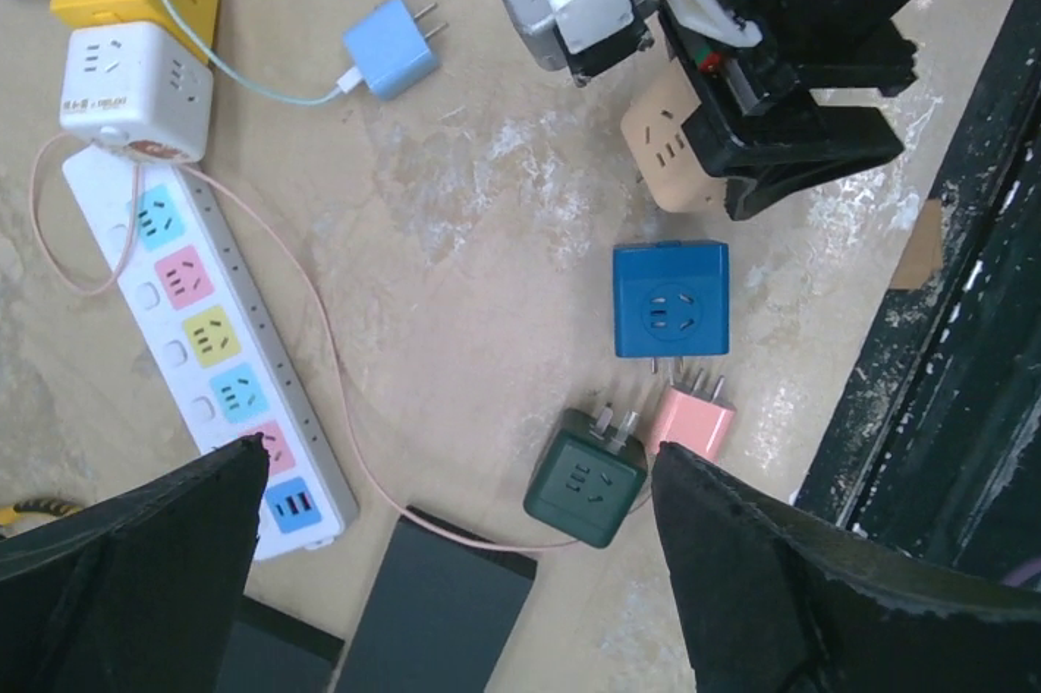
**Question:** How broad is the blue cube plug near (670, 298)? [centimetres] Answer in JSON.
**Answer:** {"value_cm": 5.9}

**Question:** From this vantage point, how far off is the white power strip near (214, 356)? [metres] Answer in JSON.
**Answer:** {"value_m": 0.417}

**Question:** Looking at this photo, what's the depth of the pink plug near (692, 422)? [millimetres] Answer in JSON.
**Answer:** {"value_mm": 372}

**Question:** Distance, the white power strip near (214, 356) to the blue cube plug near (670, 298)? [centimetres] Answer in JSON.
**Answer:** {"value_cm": 29.3}

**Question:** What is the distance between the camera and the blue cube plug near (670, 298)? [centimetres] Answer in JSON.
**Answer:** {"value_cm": 33.0}

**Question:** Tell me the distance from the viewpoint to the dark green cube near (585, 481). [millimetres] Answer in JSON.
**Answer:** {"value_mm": 360}

